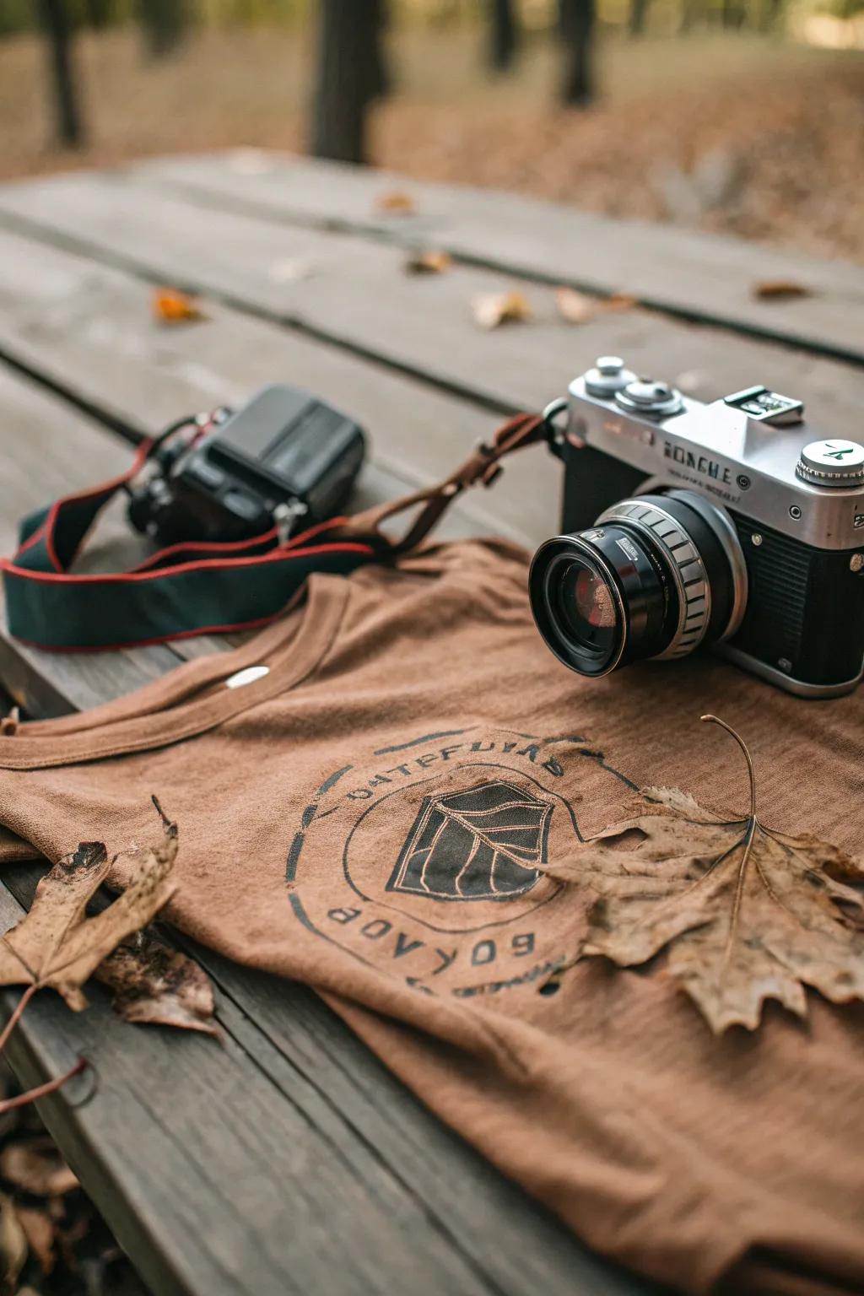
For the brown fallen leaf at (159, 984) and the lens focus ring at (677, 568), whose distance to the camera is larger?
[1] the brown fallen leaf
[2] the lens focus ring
2
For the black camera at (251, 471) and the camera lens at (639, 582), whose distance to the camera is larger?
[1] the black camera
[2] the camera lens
1
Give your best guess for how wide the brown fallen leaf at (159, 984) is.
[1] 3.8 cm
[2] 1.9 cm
1
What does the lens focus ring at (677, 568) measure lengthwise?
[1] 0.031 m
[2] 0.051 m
2
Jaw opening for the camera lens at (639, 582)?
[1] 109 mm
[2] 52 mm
2
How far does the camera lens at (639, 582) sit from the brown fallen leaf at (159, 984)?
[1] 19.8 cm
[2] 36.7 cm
1
